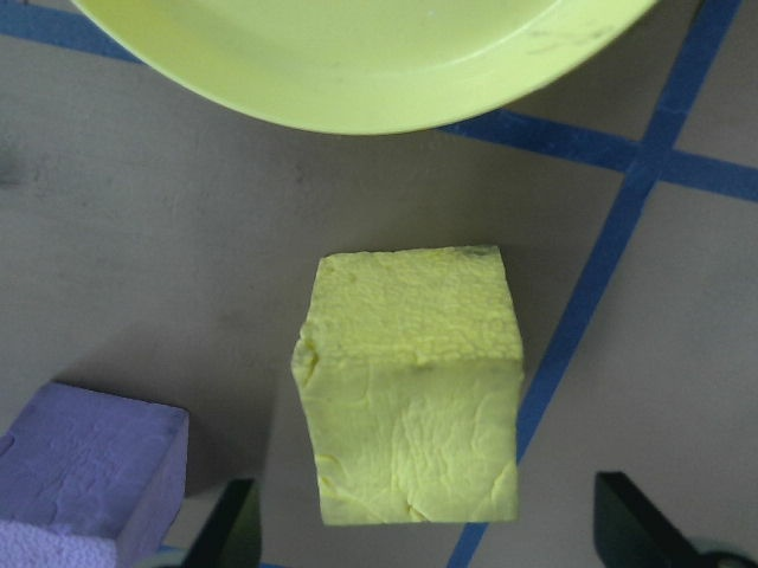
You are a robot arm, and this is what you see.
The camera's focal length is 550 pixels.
The yellow block at pixel 409,383 — depth?
A: 136 mm
B: 202 mm
Answer: A
The yellow block at pixel 409,383 width?
A: 56 mm
B: 80 mm
C: 115 mm
Answer: A
From the image, estimate how long the yellow block at pixel 409,383 really is.
A: 83 mm
B: 147 mm
Answer: A
